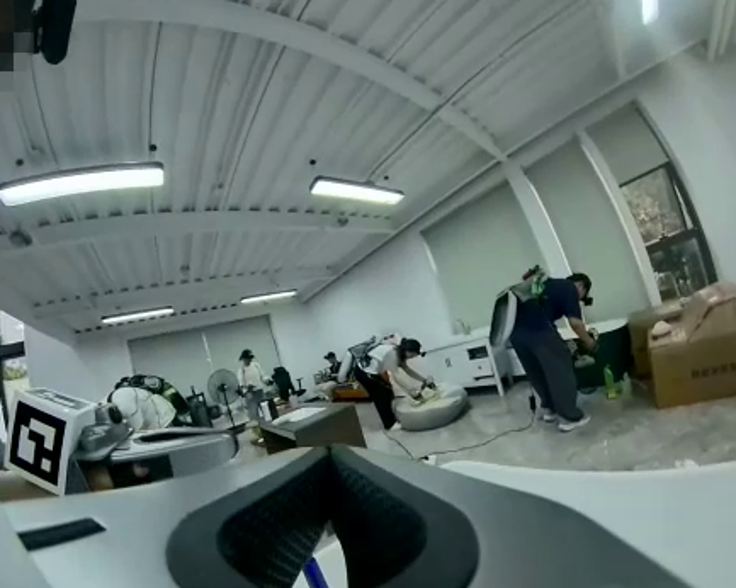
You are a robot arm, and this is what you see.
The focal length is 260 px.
**Question:** Of the two, the surface at (288,175) and the surface at (320,393), which one is farther back?
**Answer:** The surface at (320,393)

**Question:** Of the two, the surface at (401,147) and the surface at (223,344), which one is farther back?
**Answer:** The surface at (223,344)

**Question:** How far away does the surface at (386,357) sit from the point where this was shot? I need it in m.
**Answer:** 2.72m

**Question:** distance from camera to the surface at (294,196)? I need it in m.
**Answer:** 2.74m

